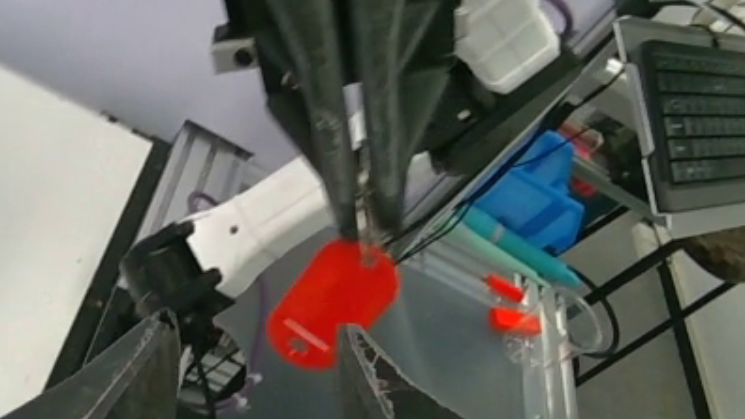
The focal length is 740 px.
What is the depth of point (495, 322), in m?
0.950
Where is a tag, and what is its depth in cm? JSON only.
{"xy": [348, 284], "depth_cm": 18.5}
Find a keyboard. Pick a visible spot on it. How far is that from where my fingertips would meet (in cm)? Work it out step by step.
Where the fingertips would meet: at (251, 335), depth ≈ 14.9 cm
Keyboard: at (729, 147), depth ≈ 67.0 cm
Ahead = object depth - fingertip depth = 67.0 - 14.9 = 52.1 cm
Right of the fingertips ≈ 41.9 cm
Down from the fingertips ≈ -11.2 cm
Straight-line distance = √(ahead² + right² + down²) = √(52.1² + 41.9² + (-11.2)²) = 67.8 cm
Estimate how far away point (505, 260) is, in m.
1.039
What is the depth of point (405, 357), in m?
0.852
